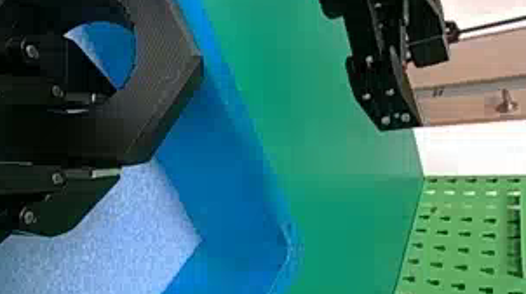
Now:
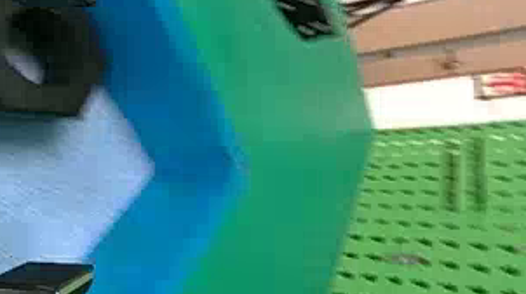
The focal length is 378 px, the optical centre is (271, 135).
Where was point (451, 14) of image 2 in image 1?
[505, 52]
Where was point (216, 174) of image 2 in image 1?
[269, 256]
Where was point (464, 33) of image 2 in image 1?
[520, 73]
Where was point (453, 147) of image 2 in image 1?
[515, 201]
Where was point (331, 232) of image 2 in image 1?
[380, 292]
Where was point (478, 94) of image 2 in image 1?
out of view
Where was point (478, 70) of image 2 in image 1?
out of view
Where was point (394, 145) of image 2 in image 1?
[447, 194]
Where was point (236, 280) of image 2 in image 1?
out of view
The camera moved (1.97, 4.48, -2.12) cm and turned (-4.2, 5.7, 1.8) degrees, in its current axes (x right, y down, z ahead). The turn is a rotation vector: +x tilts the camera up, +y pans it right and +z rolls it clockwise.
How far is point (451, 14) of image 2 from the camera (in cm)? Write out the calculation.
Match in image 1: (505, 52)
Lens distortion: small
Without the rotation = (505, 52) rotated by (4.2, -5.7, -1.8) degrees = (457, 21)
Parallax in y = 21 - 14 = 7 px, too small to triangulate
Estimated depth: about 183.9 cm
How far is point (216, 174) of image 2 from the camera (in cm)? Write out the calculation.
Match in image 1: (269, 256)
Lens distortion: small
Without the rotation = (269, 256) rotated by (4.2, -5.7, -1.8) degrees = (235, 227)
Parallax in y = 227 - 174 = 53 px
Pixels from centre = 227 - 135 = 92 px
Depth = (focal length * move down - pixels from centre * move ahead) / parallax = (378 * 4.48 - 92 * (-2.12)) / 53 = (1693.44 - (-195.04)) / 53 = 1888.48 / 53 = 35.6 cm
